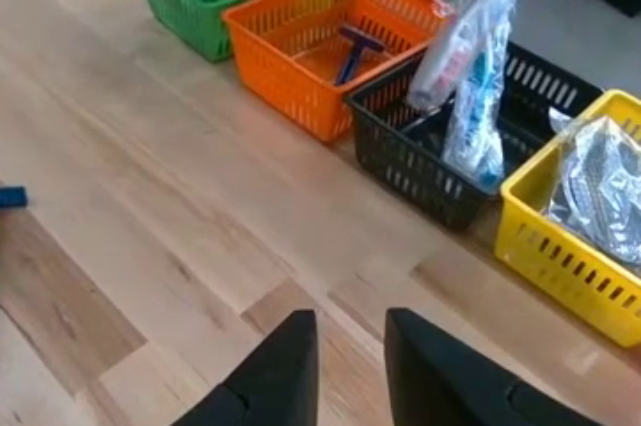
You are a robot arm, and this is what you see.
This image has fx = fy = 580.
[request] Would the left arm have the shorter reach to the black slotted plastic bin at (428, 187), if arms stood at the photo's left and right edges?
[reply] No.
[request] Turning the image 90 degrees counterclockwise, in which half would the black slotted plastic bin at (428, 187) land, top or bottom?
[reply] Top.
